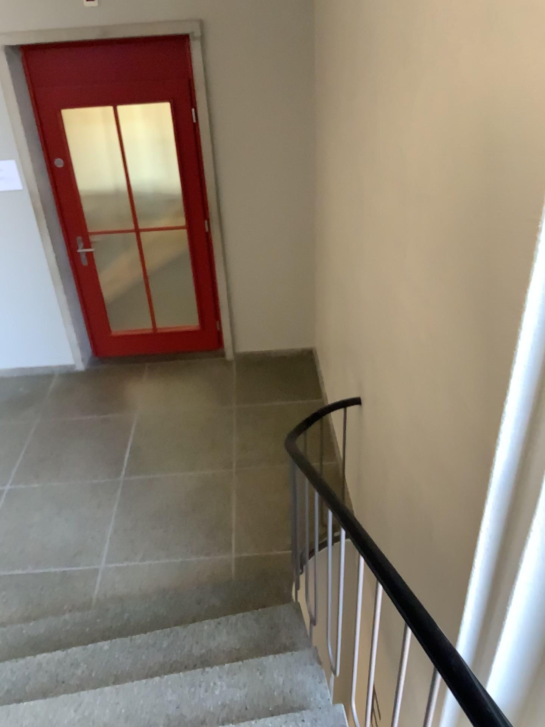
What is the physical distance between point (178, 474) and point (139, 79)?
8.56 ft

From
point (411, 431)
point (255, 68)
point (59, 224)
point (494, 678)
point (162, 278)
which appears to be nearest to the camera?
point (494, 678)

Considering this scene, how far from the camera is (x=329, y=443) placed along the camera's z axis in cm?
307

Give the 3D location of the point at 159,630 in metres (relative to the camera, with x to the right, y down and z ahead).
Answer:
(-0.52, 1.26, 2.80)

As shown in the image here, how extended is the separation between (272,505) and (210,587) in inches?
27.5

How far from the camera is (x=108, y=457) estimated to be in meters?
4.10

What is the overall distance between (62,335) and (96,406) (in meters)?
0.66

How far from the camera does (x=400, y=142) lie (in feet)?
6.36

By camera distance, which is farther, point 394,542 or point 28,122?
point 28,122

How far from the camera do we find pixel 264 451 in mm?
4086

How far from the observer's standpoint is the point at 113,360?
4.98 metres

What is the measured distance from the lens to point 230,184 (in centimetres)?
430

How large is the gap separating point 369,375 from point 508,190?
1.66 metres

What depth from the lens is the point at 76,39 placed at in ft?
12.5

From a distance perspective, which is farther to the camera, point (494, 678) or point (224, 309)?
point (224, 309)

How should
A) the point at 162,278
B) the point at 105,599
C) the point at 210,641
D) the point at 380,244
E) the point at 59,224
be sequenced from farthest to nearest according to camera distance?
the point at 162,278 → the point at 59,224 → the point at 105,599 → the point at 210,641 → the point at 380,244

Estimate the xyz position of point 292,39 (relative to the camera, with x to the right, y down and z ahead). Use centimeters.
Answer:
(13, -199, 384)

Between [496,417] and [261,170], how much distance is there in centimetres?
334

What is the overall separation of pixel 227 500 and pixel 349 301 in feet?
4.76

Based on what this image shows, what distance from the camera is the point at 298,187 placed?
14.3 feet

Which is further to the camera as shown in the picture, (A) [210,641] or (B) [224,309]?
(B) [224,309]

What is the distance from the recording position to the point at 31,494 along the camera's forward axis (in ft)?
12.6

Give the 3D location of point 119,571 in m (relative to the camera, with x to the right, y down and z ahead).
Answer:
(-0.82, 1.16, 3.30)
